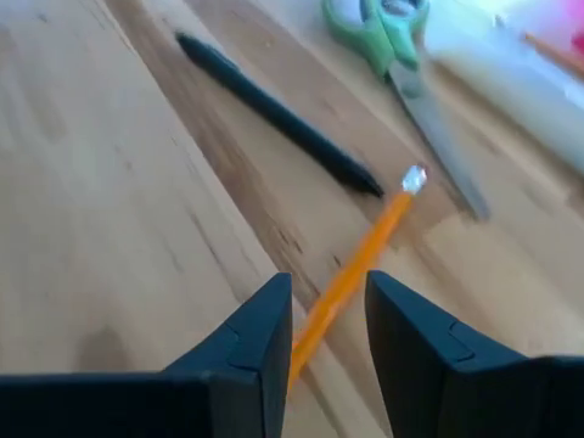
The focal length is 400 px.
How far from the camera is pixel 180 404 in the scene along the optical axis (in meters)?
0.036

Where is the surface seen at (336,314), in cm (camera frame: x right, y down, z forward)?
(1.5, 3.3, 13.7)

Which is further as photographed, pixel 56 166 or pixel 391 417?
pixel 56 166

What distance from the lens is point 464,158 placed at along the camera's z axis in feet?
0.619

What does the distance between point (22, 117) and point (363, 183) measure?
0.510 feet

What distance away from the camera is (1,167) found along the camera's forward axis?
160mm

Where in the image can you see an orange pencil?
[361,263]

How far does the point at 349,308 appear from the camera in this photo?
139 mm

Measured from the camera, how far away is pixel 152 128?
0.181 meters

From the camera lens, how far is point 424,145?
0.192 m

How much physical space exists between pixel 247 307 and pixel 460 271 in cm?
10.2

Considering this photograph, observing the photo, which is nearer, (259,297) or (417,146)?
(259,297)

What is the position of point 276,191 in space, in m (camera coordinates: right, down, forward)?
(-0.006, -0.011, 0.167)

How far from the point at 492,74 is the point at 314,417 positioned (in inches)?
7.23

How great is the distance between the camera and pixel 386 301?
0.276ft

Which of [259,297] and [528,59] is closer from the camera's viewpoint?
[259,297]

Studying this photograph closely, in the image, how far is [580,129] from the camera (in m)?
0.176
